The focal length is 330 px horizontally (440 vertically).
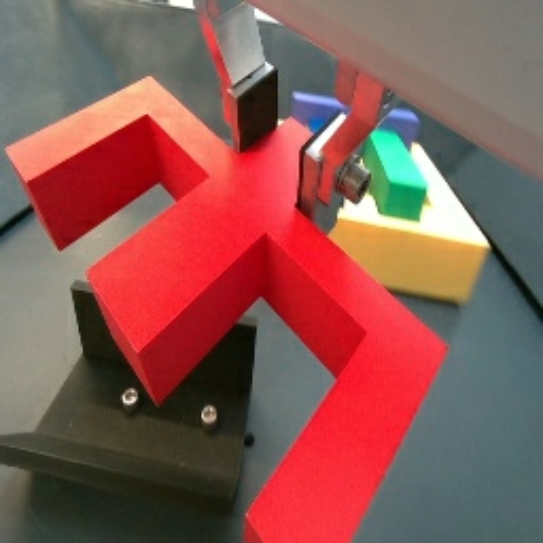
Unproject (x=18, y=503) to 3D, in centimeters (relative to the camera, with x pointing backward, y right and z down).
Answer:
(-17.0, -12.8, 9.0)

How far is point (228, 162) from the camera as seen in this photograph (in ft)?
0.433

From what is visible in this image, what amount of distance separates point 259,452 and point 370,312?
0.130 m

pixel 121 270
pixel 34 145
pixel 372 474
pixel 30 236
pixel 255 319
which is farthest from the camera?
pixel 30 236

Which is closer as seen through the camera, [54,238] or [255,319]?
[54,238]

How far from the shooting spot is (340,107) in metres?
0.409

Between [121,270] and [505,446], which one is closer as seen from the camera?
[121,270]

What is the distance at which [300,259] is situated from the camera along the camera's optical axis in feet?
0.363

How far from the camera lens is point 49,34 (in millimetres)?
478

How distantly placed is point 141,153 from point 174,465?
0.411ft

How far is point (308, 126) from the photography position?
403mm

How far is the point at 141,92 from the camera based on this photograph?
15.2 cm

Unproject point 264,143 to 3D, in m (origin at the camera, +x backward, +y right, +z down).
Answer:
(-0.139, -0.001, -0.040)

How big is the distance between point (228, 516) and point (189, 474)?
0.091 ft

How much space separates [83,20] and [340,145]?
61.7cm

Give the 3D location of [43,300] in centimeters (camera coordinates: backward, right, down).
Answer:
(-27.1, -18.4, 1.8)

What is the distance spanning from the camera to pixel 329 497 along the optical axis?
0.076 m

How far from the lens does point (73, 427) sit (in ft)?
0.634

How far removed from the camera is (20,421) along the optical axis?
0.200 m

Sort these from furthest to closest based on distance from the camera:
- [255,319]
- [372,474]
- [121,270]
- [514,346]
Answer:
[514,346]
[255,319]
[121,270]
[372,474]

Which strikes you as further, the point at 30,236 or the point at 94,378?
the point at 30,236

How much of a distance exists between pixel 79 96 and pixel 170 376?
1.620ft

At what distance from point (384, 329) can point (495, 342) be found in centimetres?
26.4
